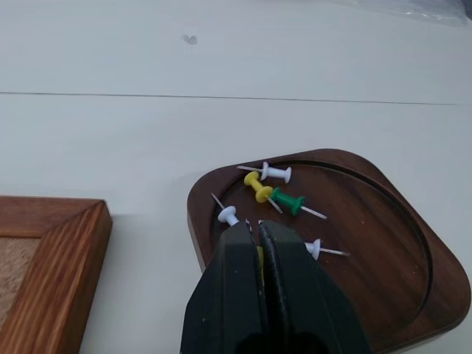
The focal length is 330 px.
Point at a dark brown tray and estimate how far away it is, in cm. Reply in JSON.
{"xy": [393, 278], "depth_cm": 14.2}
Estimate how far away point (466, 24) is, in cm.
36.8
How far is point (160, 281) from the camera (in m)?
0.137
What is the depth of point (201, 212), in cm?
15.4
